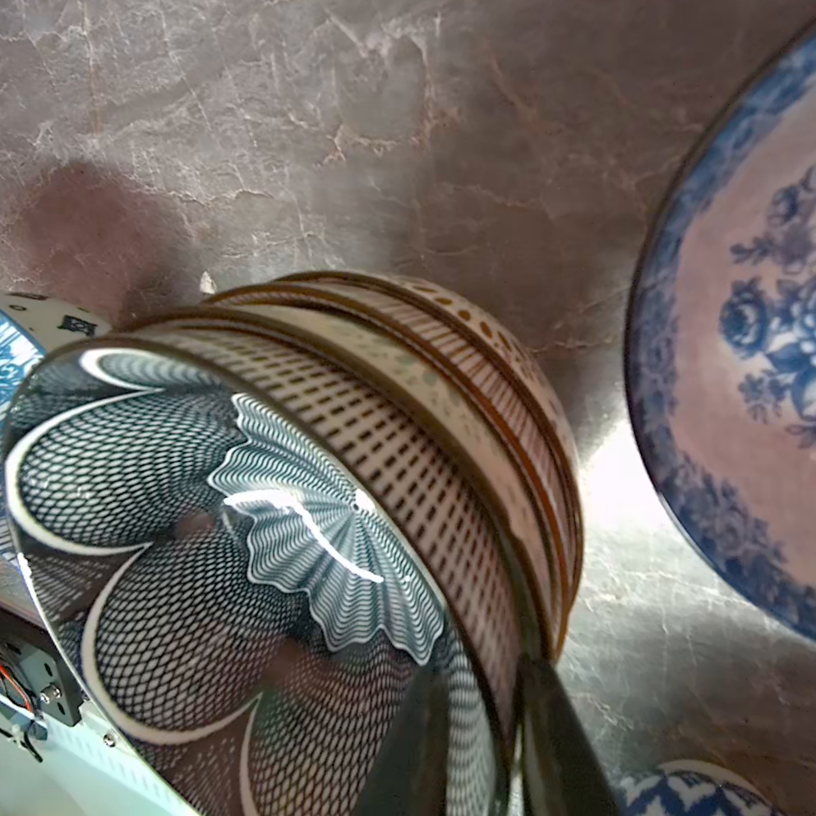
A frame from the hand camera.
- range to the dark scalloped flower bowl at x=242, y=529 from gripper tips: 90 mm
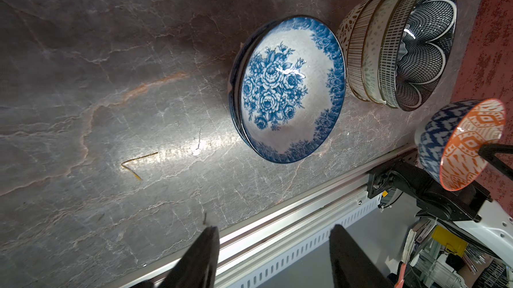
- range to the dark scalloped flower bowl at x=418, y=44 from gripper tips: 261 mm
